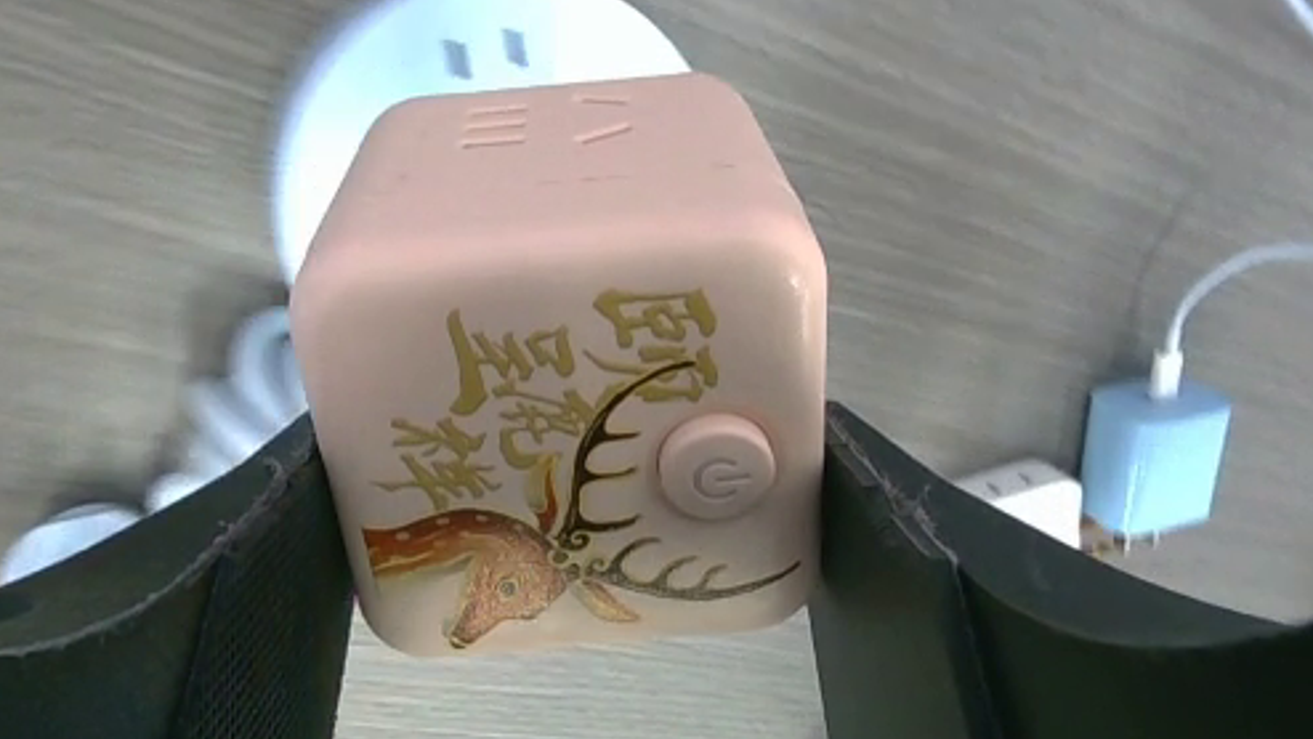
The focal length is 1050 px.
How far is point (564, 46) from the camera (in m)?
0.227
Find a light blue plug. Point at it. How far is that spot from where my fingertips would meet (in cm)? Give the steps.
Where the fingertips would meet: pixel (593, 408), depth ≈ 14.9 cm
Light blue plug: pixel (1154, 447), depth ≈ 33.1 cm
Ahead = object depth - fingertip depth = 33.1 - 14.9 = 18.2 cm
Right of the fingertips ≈ 17.5 cm
Down from the fingertips ≈ 3.5 cm
Total distance = √(ahead² + right² + down²) = √(18.2² + 17.5² + 3.5²) = 25.5 cm
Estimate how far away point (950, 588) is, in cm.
8.5
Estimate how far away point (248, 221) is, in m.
0.244
